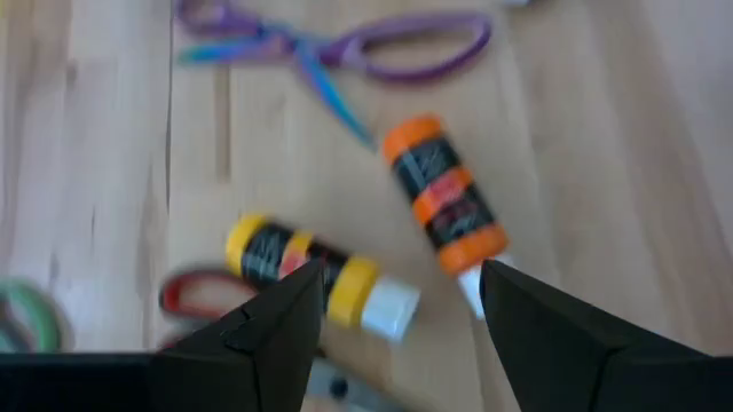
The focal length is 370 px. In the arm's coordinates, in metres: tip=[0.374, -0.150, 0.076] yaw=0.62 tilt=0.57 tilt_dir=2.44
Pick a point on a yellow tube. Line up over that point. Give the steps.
Yellow tube: at (351, 291)
Spot straight below the gripper: (417, 279)
Error right in the image ≈ -0.030 m
Error up in the image ≈ -0.006 m
Image right, in the arm's axes = (cos(yaw), sin(yaw)) = (cos(0.62), sin(0.62)) = (0.814, 0.581)
Image up, in the arm's axes = (-sin(yaw), cos(yaw)) = (-0.581, 0.814)
Move = error right × image right + error up × image up = -0.030 × (0.814, 0.581) + (-0.006) × (-0.581, 0.814) = (-0.021, -0.022) m
Goal = tip + move = (0.374, -0.150) + (-0.021, -0.022) = (0.353, -0.172) m
Length of the move = √((-0.021)² + (-0.022)²) = 0.030 m
Lined up before moving (within 0.02 m)? 0.030 ≥ 0.02, so no
